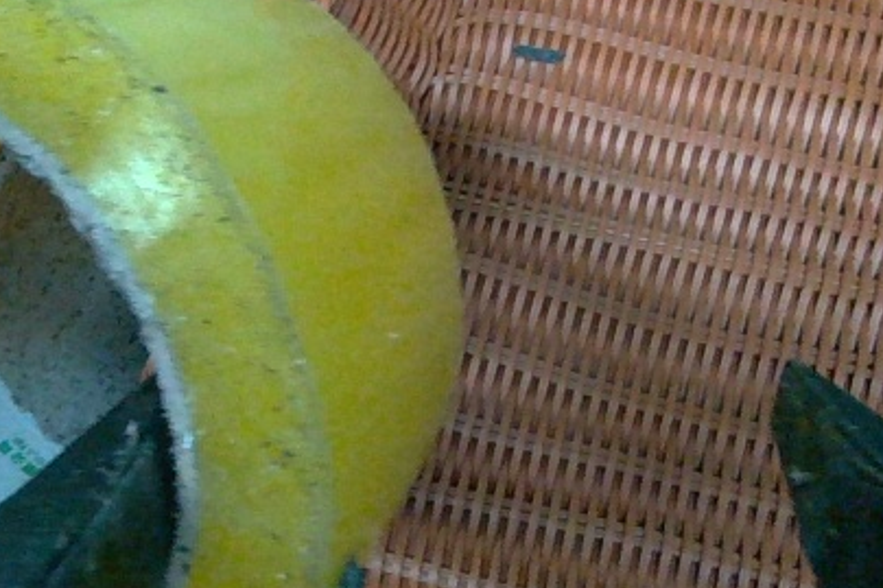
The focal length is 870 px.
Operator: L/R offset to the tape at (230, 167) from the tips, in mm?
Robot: 23 to the left
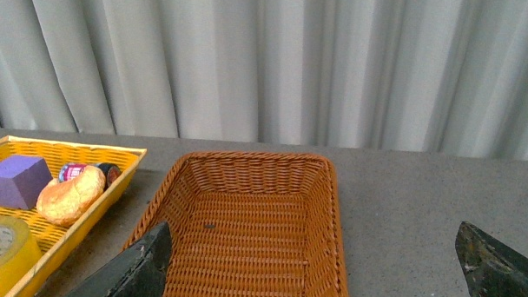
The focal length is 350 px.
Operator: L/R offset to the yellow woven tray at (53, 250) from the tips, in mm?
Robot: 261 to the left
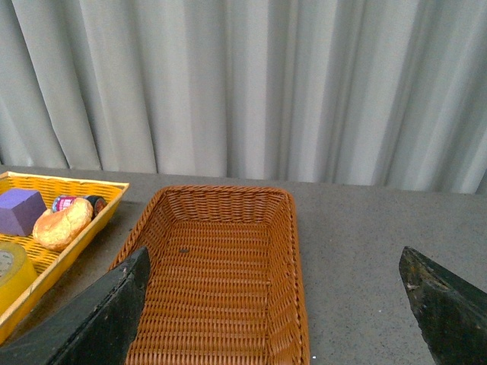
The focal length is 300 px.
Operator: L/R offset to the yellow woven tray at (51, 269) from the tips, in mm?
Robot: 259 to the left
